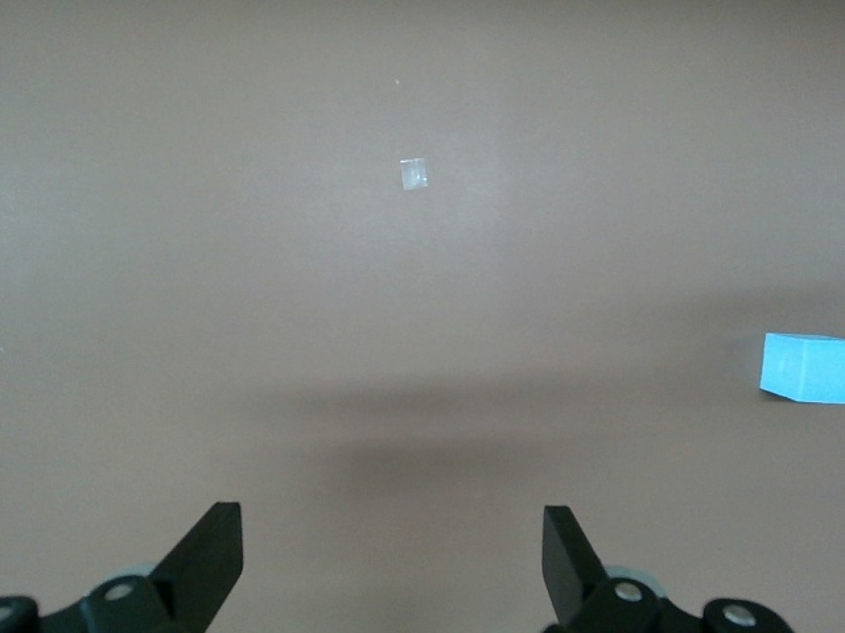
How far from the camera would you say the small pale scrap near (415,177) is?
52.9 cm.
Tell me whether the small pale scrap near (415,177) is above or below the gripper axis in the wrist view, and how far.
Up 17.9 cm.
